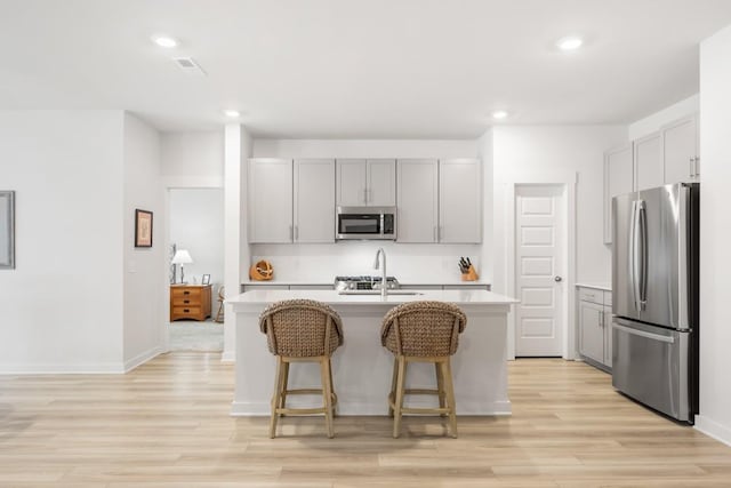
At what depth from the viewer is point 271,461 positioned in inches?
110

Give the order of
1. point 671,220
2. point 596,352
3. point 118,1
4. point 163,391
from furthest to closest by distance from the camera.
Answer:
1. point 596,352
2. point 163,391
3. point 671,220
4. point 118,1

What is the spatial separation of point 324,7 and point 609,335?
398cm

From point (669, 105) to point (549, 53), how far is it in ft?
6.94

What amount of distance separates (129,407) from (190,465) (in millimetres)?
1329

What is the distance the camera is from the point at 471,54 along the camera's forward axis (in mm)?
3479

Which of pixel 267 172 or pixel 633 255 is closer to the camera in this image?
pixel 633 255

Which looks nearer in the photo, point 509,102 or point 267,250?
point 509,102

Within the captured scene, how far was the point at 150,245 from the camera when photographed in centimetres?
548

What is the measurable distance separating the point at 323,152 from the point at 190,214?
4260mm

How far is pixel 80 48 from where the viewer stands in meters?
3.36

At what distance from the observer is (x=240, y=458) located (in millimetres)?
2812

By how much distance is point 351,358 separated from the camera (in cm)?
357

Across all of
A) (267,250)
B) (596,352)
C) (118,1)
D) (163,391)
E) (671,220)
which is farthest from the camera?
(267,250)

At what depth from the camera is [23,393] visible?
4.10 m

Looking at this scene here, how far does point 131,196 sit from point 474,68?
3674 mm

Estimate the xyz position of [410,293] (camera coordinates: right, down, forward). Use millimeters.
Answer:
(378, 411, 4047)

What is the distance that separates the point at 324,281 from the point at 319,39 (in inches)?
125

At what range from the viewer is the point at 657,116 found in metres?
4.99

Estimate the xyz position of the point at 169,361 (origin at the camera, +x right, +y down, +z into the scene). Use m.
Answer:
(-2.17, 1.30, 5.36)

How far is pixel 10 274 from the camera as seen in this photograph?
486 cm

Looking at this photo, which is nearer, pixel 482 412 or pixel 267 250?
pixel 482 412

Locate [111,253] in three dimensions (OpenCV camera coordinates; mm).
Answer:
(-2566, 92, 4883)
